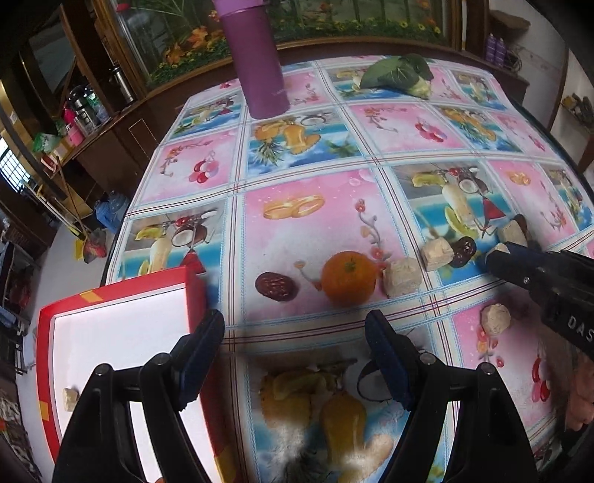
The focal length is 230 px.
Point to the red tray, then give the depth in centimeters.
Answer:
[123, 293], 15.5 centimeters

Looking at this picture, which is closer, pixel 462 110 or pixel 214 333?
pixel 214 333

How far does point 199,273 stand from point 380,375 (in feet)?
0.526

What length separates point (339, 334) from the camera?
0.141 m

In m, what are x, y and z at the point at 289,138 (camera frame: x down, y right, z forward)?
(-0.138, -0.007, 0.257)

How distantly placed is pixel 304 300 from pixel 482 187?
217mm

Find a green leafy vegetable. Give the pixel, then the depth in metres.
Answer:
(397,73), 0.265 metres

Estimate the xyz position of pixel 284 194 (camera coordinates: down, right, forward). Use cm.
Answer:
(-5.3, -0.9, 20.9)

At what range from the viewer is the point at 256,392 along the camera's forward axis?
129mm

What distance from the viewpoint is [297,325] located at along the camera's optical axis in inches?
5.86

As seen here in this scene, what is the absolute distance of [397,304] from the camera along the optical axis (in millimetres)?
143

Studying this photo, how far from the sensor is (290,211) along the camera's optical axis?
19.7cm

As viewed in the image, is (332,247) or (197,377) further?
(332,247)

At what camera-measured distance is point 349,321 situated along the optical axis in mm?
144

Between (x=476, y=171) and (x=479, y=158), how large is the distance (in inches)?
1.29

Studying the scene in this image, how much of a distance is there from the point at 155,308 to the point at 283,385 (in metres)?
0.118

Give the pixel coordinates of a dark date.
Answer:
[276, 287]

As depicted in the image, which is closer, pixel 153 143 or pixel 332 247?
pixel 332 247

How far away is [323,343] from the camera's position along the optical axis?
140mm

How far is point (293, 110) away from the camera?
0.298 meters

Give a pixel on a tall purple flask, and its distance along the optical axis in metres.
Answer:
(259,62), 0.223 metres
